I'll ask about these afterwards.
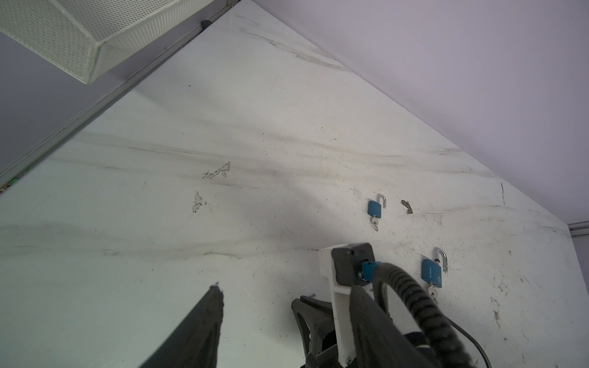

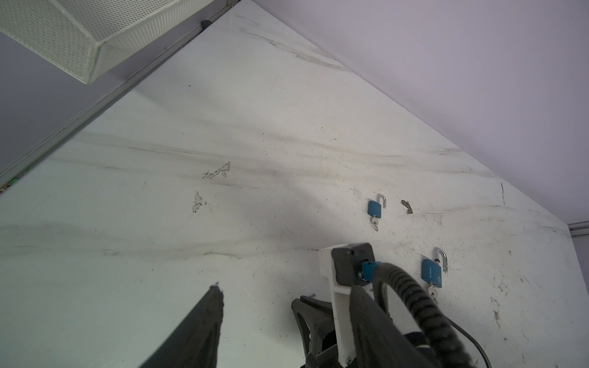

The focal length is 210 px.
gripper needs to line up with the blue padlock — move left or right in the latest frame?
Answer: right
